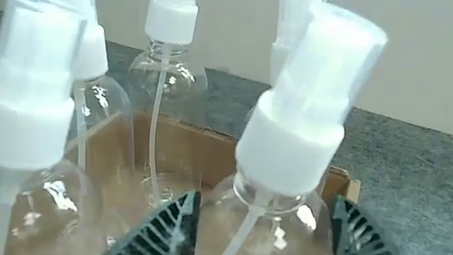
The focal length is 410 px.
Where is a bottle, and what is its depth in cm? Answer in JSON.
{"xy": [166, 92], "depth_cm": 20.4}
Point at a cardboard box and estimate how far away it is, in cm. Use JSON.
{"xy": [213, 147], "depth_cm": 25.4}
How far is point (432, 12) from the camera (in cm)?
32.7
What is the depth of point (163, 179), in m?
0.236
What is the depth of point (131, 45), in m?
0.444
